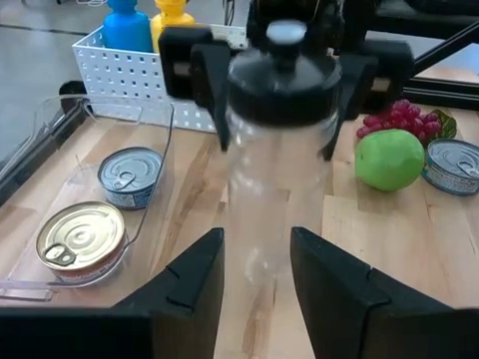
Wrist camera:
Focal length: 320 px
Query: Which side of the black lid, right or left in the image, would need padding to protect it from a sideways knock against the blue bottle at (126,23)?
Result: left
Query: Cutting away the image from the top down, is the blue bottle at (126,23) gone before the black lid?
Result: yes
Query: In the camera's view, should the gripper head right or left to get from the black lid to the blue bottle at (126,23)?
Result: left
